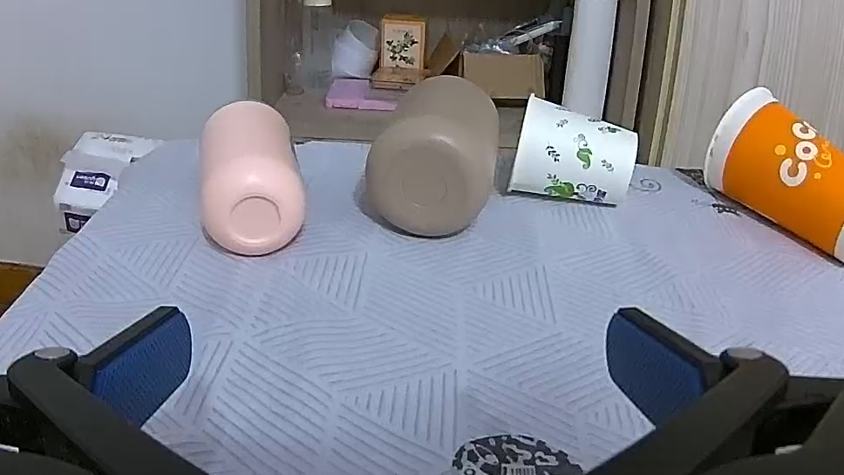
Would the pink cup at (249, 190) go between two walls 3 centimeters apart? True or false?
false
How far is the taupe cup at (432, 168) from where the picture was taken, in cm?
About 36.6 centimeters from the camera.
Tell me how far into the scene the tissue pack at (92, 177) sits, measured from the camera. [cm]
Looks like 92.5 centimeters.
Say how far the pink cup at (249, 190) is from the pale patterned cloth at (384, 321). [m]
That's roughly 0.099 meters.
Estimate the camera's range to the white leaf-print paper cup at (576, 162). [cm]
That's 41.8 centimeters.
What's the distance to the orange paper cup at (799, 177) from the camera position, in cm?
Roughly 38.1 centimeters.
